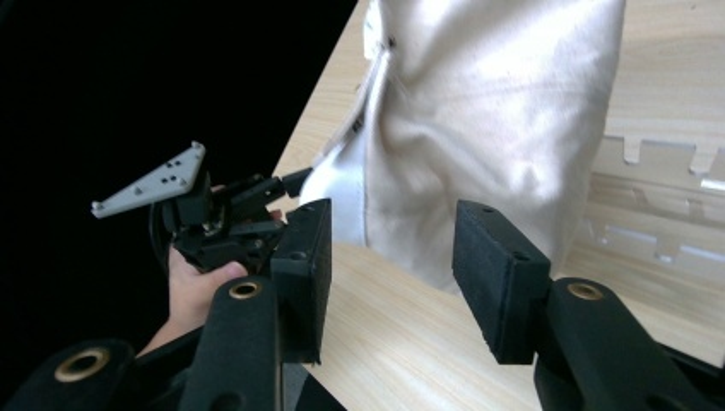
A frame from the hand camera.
Can you see whether the rack at (x=657, y=206) or the white cloth bag at (x=496, y=110) is farther from the camera?
A. the white cloth bag
B. the rack
=> B. the rack
nearer the camera? the point at (x=595, y=278) or the point at (x=510, y=131)
A. the point at (x=510, y=131)
B. the point at (x=595, y=278)
=> A. the point at (x=510, y=131)
Quick one: the point at (x=720, y=190) or the point at (x=664, y=36), which is farther out from the camera?
A. the point at (x=720, y=190)
B. the point at (x=664, y=36)
=> B. the point at (x=664, y=36)
Out of the point at (x=373, y=295) and the point at (x=212, y=250), which one is the farther away?
A. the point at (x=212, y=250)
B. the point at (x=373, y=295)
=> B. the point at (x=373, y=295)
In this picture, how far from the camera is the point at (x=416, y=293)?
A. 715 millimetres
B. 388 millimetres
C. 1315 millimetres
D. 211 millimetres
=> B. 388 millimetres
